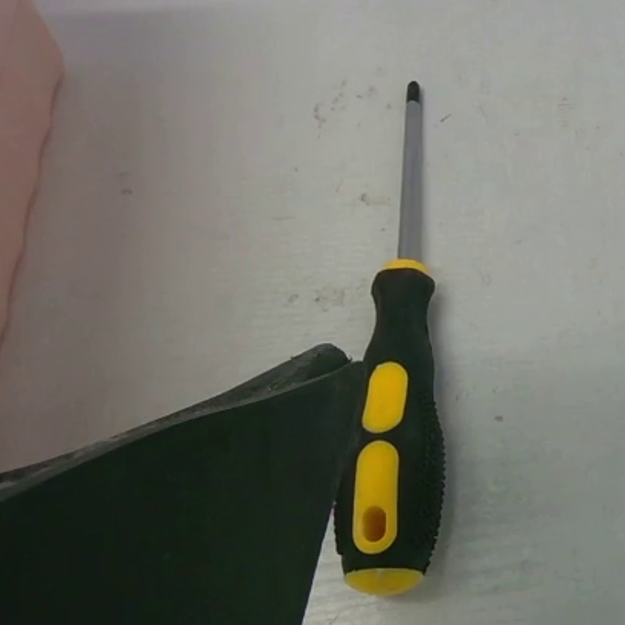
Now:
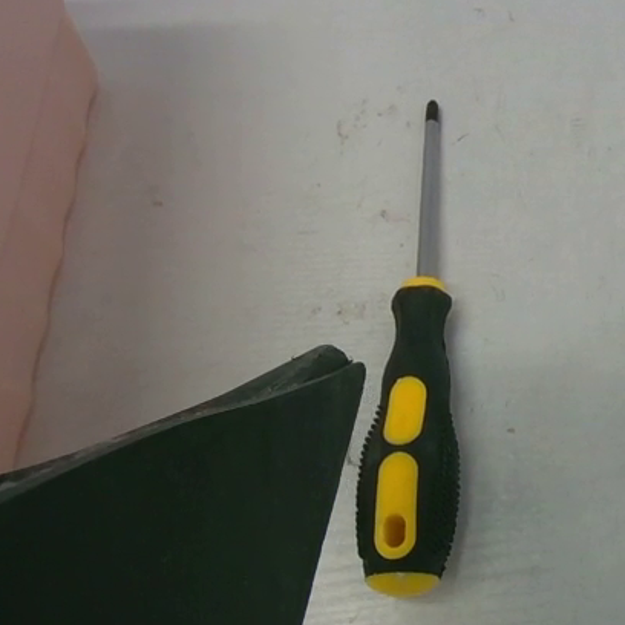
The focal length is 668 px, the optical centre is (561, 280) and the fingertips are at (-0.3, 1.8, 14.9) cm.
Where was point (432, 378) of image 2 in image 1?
[414, 364]
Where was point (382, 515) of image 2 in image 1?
[360, 508]
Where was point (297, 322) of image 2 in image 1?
[273, 310]
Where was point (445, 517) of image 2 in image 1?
[428, 509]
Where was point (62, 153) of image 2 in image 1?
[23, 140]
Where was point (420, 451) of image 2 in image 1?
[401, 439]
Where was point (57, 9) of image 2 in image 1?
out of view
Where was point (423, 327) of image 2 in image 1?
[404, 311]
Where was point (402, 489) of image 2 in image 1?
[381, 480]
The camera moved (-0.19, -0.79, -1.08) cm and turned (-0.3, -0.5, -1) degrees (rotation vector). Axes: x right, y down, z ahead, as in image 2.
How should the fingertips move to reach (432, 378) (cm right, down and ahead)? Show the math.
Match in image 1: (414, 364)
Lens distortion: small
With the camera's turn undone = (414, 364) rotated by (0.3, 0.5, 1) degrees = (419, 358)
Parallax in y = 358 - 378 = -20 px
Pixels from centre = 358 - 280 = 78 px
Depth = (focal length · move down - pixels from centre · move ahead) / parallax = (668 · (-0.79) - 78 · (-1.08)) / (-20) = (-527.72 - (-84.24)) / (-20) = -443.48 / (-20) = 22.2 cm
Right of the camera = (x - centre x) · depth / focal length = (432 - 561) · 22.2 / 668 = -4.3 cm
Down from the camera = (y - centre y) · depth / focal length = (378 - 280) · 22.2 / 668 = 3.3 cm
Offset = (right, down, depth) - fingertips = (-4.3, 3.3, 22.2) - (-0.3, 1.8, 14.9) = (-4.0, 1.5, 7.3) cm
Between the fingers? no
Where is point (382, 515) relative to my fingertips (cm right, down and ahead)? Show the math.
Match in image 1: (360, 508)
Lens distortion: small
With the camera's turn undone = (360, 508) rotated by (0.3, 0.5, 1) degrees = (363, 500)
Parallax in x = 363 - 382 = -19 px
Pixels from centre = 363 - 561 = -198 px
Depth = (focal length · move right - pixels from centre · move ahead) / parallax = (668 · (-0.19) - (-198) · (-1.08)) / (-19) = (-126.92 - 213.84) / (-19) = -340.76 / (-19) = 17.9 cm
Right of the camera = (x - centre x) · depth / focal length = (382 - 561) · 17.9 / 668 = -4.8 cm
Down from the camera = (y - centre y) · depth / focal length = (515 - 280) · 17.9 / 668 = 6.3 cm
Offset = (right, down, depth) - fingertips = (-4.8, 6.3, 17.9) - (-0.3, 1.8, 14.9) = (-4.5, 4.5, 3.0) cm
Between the fingers? no
